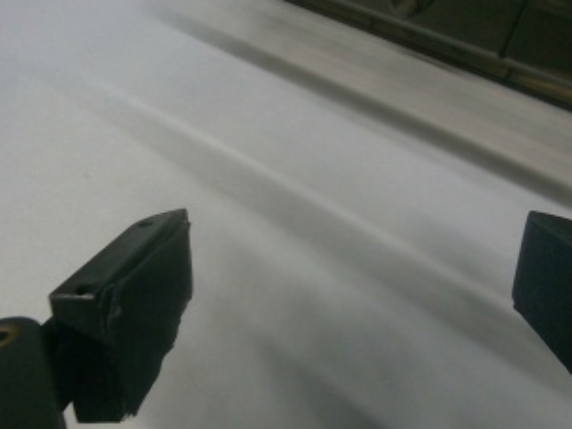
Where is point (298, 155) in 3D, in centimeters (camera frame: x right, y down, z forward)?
(0.5, -2.4, 16.9)

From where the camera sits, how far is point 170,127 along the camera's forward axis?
0.18 m

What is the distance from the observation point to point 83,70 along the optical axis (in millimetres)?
205

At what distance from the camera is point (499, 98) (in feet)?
0.59

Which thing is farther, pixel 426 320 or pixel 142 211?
pixel 142 211

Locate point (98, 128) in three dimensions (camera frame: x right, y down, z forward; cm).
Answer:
(-8.2, -3.8, 18.4)

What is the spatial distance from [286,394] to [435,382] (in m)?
0.04

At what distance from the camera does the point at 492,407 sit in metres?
0.12

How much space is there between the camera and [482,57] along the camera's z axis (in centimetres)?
18.0

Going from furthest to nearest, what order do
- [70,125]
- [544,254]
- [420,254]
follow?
[70,125], [420,254], [544,254]

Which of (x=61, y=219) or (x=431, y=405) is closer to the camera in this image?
(x=431, y=405)

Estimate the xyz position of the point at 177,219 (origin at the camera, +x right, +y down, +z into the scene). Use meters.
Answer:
(-0.023, 0.001, 0.090)

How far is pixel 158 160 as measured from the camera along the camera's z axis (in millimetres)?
172

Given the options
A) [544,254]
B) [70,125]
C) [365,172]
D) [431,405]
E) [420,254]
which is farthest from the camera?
[70,125]

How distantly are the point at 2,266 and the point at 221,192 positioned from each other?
0.263 feet

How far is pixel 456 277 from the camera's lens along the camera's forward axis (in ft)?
0.45

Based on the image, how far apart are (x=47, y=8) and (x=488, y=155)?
0.25 metres

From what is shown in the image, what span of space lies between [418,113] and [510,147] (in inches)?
1.61

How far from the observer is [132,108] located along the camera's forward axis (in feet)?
0.62

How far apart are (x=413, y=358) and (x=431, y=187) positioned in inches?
2.61

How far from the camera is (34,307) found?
140 millimetres

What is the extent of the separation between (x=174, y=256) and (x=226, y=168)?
8.7 cm

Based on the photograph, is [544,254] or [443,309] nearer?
[544,254]
